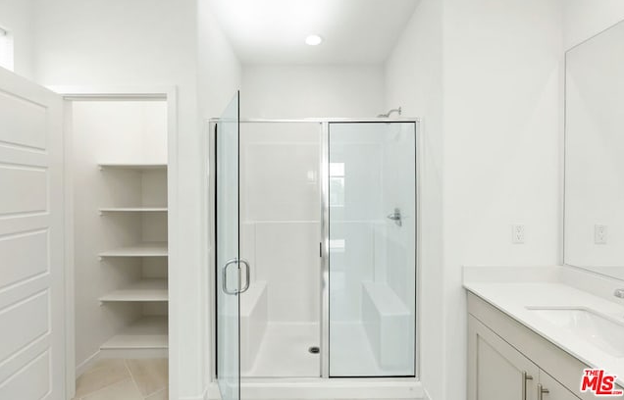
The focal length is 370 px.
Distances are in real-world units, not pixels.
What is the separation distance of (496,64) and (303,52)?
6.47 ft

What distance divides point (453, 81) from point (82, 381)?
338 centimetres

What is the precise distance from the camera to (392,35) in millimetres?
3158

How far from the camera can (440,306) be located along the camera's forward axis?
2143mm

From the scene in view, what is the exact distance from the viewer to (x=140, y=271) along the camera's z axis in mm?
3863

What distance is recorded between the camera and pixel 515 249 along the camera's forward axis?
209cm

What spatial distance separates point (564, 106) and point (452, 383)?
1697 millimetres

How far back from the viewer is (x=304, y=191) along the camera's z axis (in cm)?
356

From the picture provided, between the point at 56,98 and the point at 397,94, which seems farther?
the point at 397,94

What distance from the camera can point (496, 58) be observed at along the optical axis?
208 centimetres

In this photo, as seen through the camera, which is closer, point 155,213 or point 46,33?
point 46,33

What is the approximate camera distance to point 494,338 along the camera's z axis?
1753mm

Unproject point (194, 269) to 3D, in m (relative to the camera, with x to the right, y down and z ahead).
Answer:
(-0.75, 0.44, 2.35)

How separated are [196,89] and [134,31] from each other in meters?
0.54

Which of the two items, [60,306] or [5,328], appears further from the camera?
[60,306]

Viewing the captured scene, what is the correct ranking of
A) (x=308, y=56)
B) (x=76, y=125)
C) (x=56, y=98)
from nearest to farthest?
(x=56, y=98)
(x=76, y=125)
(x=308, y=56)

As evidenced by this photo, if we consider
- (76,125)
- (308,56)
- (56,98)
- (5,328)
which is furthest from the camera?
(308,56)

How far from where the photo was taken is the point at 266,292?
142 inches

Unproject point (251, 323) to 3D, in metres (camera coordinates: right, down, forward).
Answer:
(-0.49, 1.00, 2.97)

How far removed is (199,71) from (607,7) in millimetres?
2262

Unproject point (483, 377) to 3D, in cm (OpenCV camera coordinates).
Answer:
(88, 92, 189)

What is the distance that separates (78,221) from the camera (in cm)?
304

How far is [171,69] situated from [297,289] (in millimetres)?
2332
